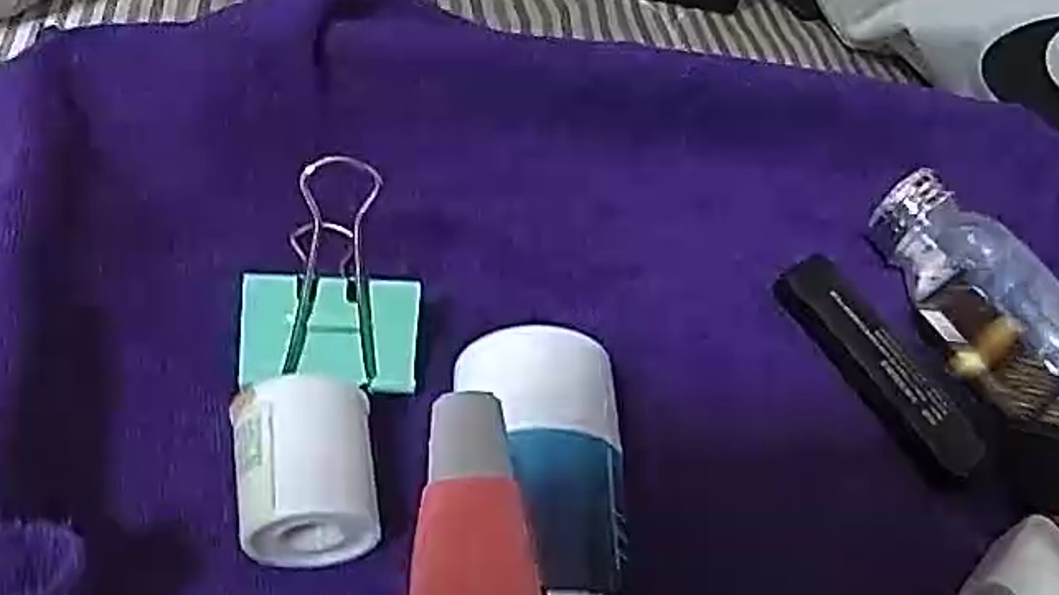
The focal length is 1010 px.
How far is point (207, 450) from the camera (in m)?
0.22
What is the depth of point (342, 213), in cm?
26.5
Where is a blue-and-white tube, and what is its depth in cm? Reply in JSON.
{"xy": [569, 457], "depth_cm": 19.9}
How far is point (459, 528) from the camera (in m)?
0.12
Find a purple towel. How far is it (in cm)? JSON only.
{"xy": [660, 193], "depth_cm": 29.5}
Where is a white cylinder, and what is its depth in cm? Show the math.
Pixel: (309, 470)
Edge pixels: (298, 372), (312, 570)
Apparent size = √((312 - 298)² + (570 - 372)²) = 198 px
Actual size ≈ 4.1 cm
Distance from the camera = focal length · actual size / apparent size = 1010 · 4.1 / 198 = 20.9 cm
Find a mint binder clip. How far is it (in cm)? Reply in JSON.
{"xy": [330, 325], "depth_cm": 22.8}
